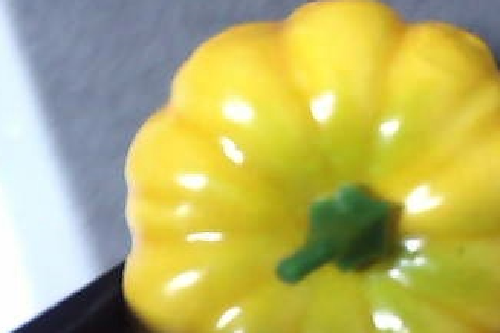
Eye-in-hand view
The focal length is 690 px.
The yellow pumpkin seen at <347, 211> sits 3.4 centimeters from the gripper's fingertips.
